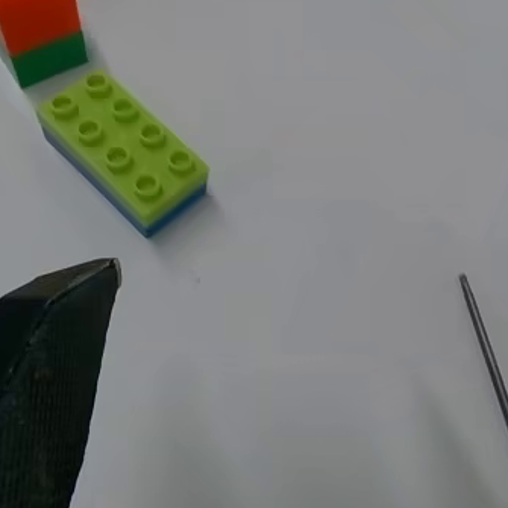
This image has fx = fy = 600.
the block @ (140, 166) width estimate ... 3.4 cm.
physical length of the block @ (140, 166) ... 6.3 cm.
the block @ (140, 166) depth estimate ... 21.9 cm.
